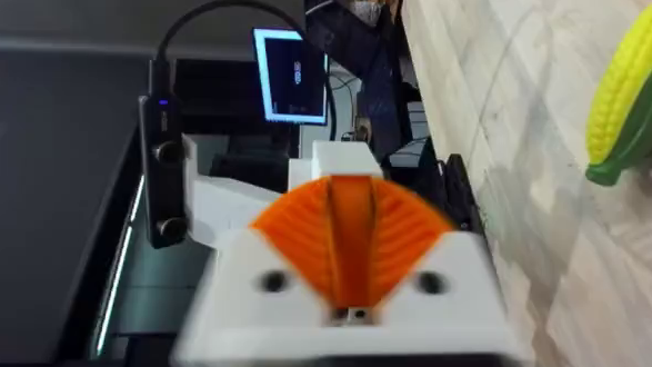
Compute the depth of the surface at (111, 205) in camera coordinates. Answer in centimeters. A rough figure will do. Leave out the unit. 248
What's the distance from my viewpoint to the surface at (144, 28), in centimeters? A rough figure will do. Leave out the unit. 313
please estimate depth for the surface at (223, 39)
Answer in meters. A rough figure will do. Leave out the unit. 3.28
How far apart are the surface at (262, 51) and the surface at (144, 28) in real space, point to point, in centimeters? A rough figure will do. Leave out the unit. 161
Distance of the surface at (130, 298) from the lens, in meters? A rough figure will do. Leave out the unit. 3.43
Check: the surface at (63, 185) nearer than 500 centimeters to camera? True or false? true
